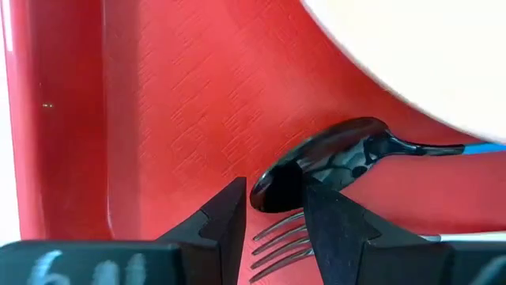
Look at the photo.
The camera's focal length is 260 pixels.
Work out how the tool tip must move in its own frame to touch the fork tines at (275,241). From the current fingertip position, the fork tines at (275,241) is reached by moving 0.1 cm left, 2.5 cm down and 0.3 cm back.
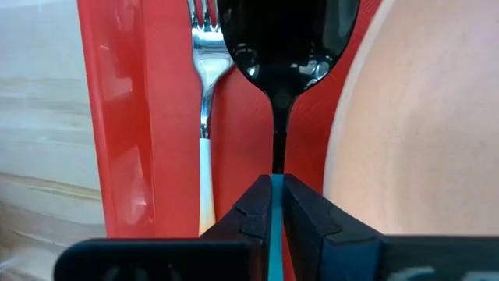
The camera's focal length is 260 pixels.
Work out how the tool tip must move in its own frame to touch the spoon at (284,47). From the current fingertip position, the spoon at (284,47) is reached by moving 0.0 cm right, 5.5 cm up and 0.2 cm back.
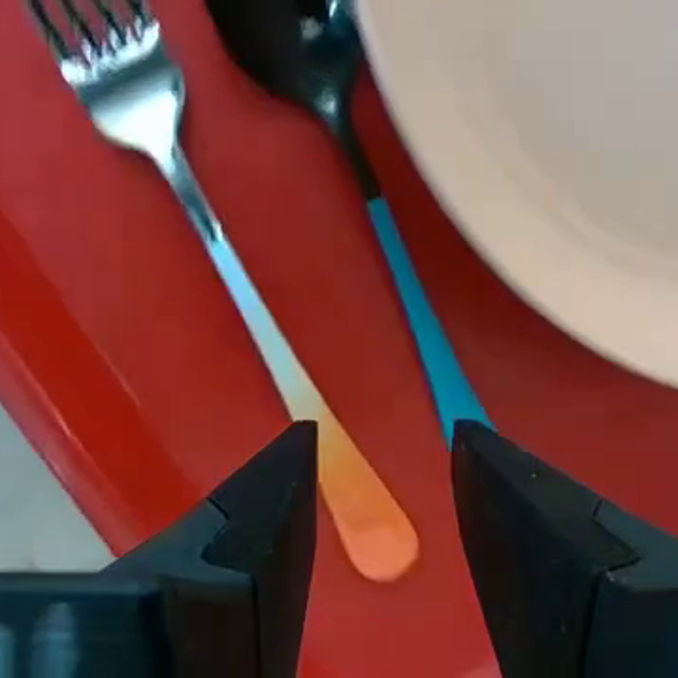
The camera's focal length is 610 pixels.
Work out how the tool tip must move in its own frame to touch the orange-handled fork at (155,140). From the current fingertip position, the orange-handled fork at (155,140) is reached by moving 5.7 cm left, 5.1 cm up and 6.6 cm forward.
